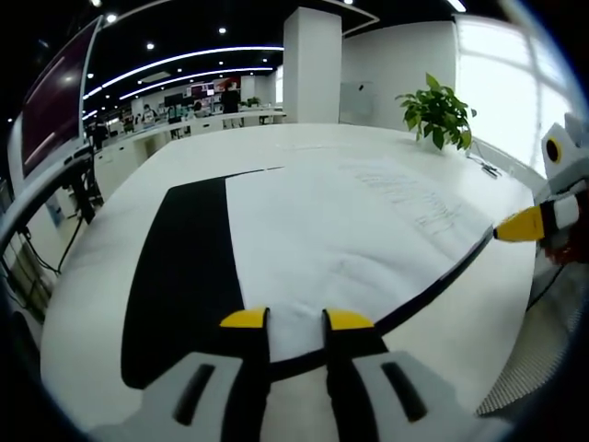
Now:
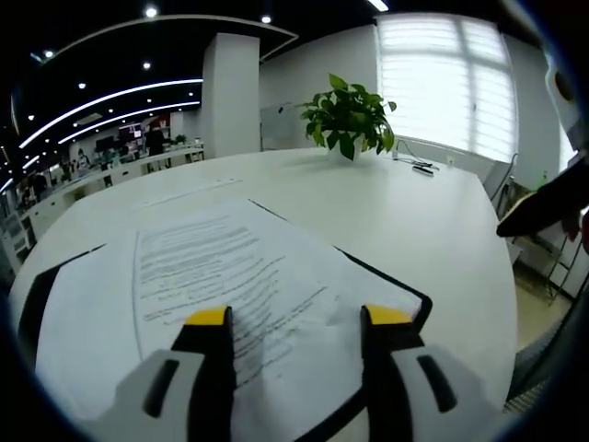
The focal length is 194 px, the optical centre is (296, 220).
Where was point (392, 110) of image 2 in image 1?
[473, 116]
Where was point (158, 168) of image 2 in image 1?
[231, 125]
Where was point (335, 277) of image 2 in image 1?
[461, 205]
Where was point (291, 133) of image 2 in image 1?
[370, 111]
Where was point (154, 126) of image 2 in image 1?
[227, 87]
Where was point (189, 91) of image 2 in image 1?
[263, 57]
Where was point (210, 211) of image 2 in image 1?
[372, 161]
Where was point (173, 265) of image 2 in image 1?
[382, 184]
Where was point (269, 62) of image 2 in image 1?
[348, 39]
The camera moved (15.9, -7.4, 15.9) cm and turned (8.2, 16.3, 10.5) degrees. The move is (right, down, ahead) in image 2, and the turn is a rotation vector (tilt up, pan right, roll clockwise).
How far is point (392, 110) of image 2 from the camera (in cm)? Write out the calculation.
Same point in image 1: (473, 116)
Lens distortion: too large to triangulate
Depth by eye ~ 63.7 cm
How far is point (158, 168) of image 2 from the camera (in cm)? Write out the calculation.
Same point in image 1: (231, 125)
Lens distortion: too large to triangulate
Depth by eye ~ 347.9 cm
